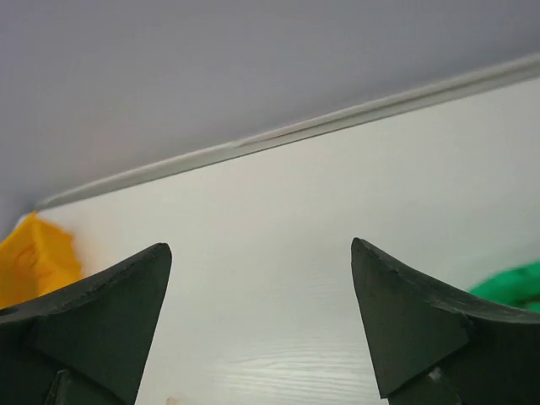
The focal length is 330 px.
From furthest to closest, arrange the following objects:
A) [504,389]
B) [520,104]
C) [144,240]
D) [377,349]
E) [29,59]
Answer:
1. [144,240]
2. [29,59]
3. [520,104]
4. [377,349]
5. [504,389]

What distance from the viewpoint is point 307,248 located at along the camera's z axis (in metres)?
0.41

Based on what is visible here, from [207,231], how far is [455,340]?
0.46 metres

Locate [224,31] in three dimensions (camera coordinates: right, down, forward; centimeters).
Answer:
(-5.8, -20.9, 40.0)

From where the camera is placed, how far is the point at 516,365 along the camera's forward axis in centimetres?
5.3

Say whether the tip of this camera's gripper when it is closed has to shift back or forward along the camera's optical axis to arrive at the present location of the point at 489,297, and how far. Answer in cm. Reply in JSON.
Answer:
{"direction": "forward", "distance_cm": 11.2}

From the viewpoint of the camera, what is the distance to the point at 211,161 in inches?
22.66

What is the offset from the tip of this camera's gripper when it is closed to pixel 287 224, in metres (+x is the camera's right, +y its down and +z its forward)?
(0.026, 0.006, 0.291)

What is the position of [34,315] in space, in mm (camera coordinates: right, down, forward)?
(-50, 23, 69)

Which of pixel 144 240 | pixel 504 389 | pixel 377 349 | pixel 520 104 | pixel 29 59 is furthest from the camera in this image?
pixel 144 240

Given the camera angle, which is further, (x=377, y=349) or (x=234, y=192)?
(x=234, y=192)

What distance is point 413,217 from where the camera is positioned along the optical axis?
0.37 meters

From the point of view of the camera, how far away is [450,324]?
0.220ft

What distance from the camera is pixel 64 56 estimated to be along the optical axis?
446 mm

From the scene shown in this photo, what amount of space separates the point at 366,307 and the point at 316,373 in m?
0.25

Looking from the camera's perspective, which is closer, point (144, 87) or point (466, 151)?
point (466, 151)

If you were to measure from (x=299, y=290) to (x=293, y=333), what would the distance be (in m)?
0.05

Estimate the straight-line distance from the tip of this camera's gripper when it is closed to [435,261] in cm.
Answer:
25.6

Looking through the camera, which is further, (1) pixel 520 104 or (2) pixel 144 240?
(2) pixel 144 240

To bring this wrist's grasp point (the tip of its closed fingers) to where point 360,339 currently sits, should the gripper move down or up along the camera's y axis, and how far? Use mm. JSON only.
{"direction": "down", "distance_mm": 117}

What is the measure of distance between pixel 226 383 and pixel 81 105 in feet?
1.53

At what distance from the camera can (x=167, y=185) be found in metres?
0.60

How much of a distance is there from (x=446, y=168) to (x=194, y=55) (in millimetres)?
341

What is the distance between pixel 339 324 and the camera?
351mm

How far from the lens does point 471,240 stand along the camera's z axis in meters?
0.33

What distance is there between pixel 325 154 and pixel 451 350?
41.0cm

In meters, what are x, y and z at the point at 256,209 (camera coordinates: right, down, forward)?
(-0.022, 0.007, 0.476)
